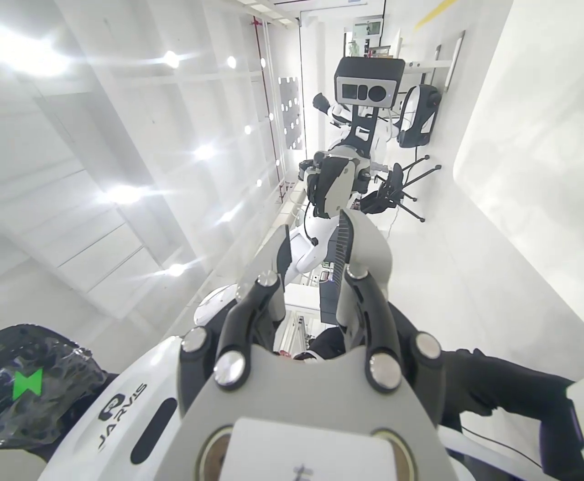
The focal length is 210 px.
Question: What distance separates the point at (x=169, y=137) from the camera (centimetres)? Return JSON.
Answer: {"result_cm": 351.0}

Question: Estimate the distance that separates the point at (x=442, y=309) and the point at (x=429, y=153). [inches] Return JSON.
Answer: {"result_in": 69.7}

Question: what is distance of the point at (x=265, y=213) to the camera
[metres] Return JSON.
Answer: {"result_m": 6.217}

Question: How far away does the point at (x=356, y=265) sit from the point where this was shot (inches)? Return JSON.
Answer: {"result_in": 3.5}

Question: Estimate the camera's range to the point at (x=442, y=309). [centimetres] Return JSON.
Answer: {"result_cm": 182.4}

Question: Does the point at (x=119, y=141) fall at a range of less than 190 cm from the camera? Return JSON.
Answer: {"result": false}

